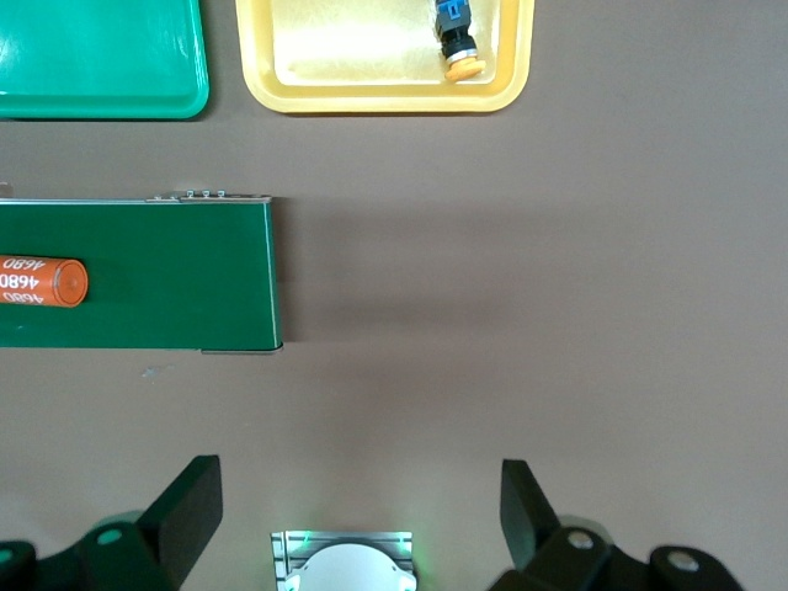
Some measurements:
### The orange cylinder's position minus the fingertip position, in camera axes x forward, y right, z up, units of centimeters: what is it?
(26.9, -32.5, 7.6)

